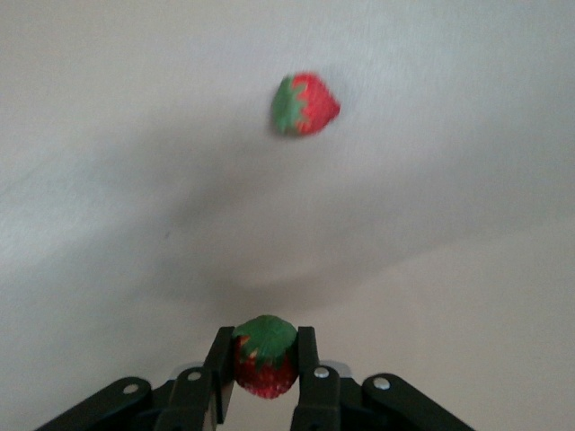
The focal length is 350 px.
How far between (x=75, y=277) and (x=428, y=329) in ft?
0.810

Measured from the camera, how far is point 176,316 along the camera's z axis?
241 millimetres

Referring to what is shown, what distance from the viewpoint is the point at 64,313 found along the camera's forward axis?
23.8 cm

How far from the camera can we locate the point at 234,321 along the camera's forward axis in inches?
9.59

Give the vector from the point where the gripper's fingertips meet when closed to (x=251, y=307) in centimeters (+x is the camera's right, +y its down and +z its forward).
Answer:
(-1.6, 0.3, 7.7)

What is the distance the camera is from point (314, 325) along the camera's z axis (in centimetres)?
24.6

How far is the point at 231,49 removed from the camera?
0.635 ft

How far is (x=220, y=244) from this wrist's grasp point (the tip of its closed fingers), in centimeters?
8.3

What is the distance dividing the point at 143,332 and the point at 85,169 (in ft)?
0.387

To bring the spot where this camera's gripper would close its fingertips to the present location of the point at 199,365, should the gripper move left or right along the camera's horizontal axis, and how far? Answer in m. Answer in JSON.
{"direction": "left", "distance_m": 0.054}

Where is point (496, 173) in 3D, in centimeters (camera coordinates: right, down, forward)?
(13.0, -2.7, 21.7)

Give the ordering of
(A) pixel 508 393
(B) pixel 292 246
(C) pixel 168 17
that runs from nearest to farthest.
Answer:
1. (C) pixel 168 17
2. (B) pixel 292 246
3. (A) pixel 508 393

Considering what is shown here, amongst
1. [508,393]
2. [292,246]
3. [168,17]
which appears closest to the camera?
[168,17]

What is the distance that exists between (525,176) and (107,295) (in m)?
0.285

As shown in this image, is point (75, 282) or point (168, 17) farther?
point (75, 282)

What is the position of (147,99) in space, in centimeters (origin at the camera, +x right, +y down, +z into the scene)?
(-8.2, -6.8, 20.0)

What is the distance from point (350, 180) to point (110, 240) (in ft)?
0.522

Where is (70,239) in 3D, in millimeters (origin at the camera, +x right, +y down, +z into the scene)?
(-142, 14, 223)

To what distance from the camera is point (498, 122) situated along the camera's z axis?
0.682 feet

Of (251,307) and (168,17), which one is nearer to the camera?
(168,17)

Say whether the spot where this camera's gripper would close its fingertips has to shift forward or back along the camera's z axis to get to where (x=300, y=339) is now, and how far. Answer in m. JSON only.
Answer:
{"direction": "back", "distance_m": 0.021}

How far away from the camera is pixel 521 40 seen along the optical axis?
0.195m

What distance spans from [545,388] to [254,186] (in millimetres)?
271

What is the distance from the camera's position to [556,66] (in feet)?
0.654

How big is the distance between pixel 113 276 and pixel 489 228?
252mm

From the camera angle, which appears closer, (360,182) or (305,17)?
(305,17)

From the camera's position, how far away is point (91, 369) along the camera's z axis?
0.826ft
